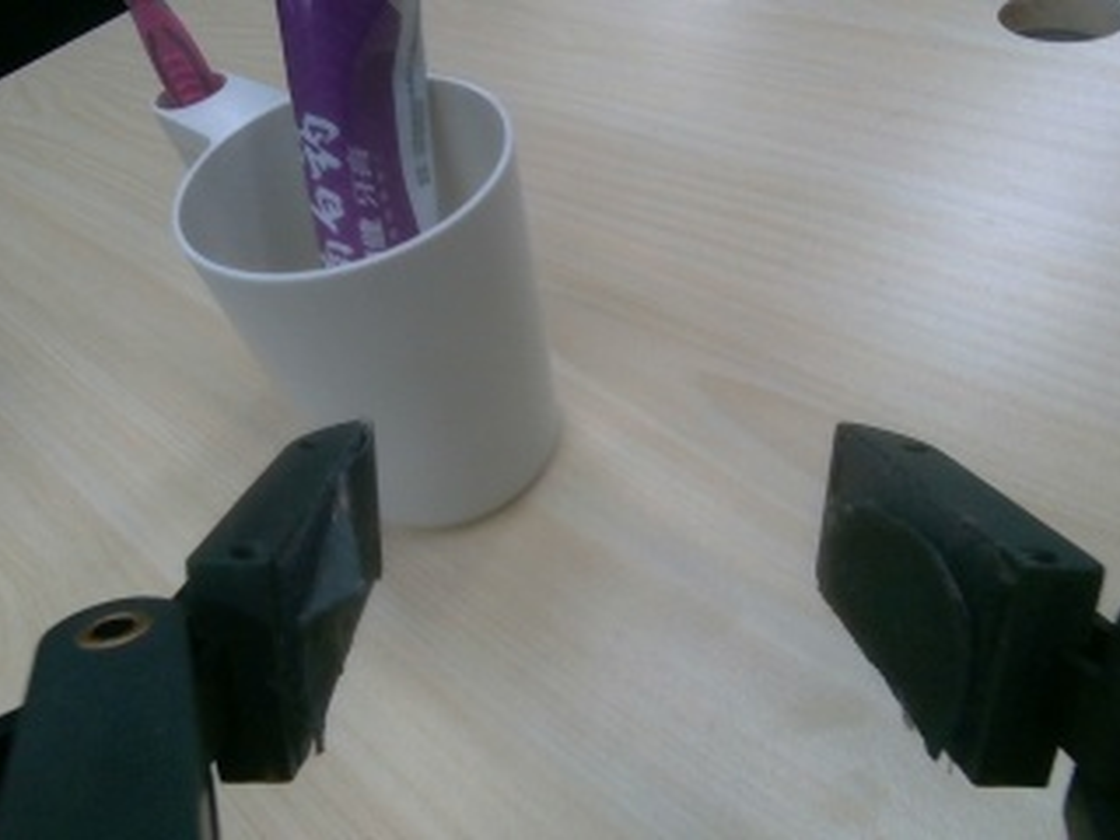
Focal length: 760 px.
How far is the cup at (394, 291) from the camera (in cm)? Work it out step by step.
Real size ≈ 6.5 cm
Edges: (233, 318), (530, 270)
Apparent size = √((530 - 233)² + (318 - 270)²) = 301 px
Depth = focal length × real size / apparent size = 760 × 6.5 / 301 = 16.4 cm
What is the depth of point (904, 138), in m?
0.297
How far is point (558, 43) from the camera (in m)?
0.391
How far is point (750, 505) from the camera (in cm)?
20.5
